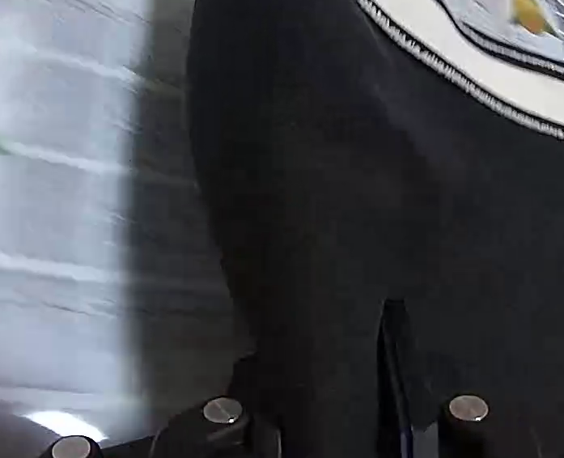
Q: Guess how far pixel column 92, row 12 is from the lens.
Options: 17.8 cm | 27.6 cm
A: 17.8 cm
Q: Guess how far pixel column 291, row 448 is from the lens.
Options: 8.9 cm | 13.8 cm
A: 8.9 cm
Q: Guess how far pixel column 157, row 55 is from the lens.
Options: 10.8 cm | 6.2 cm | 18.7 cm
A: 18.7 cm
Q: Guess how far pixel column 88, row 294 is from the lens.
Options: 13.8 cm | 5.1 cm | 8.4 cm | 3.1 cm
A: 13.8 cm
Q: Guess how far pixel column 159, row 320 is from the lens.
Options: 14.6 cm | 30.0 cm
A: 14.6 cm
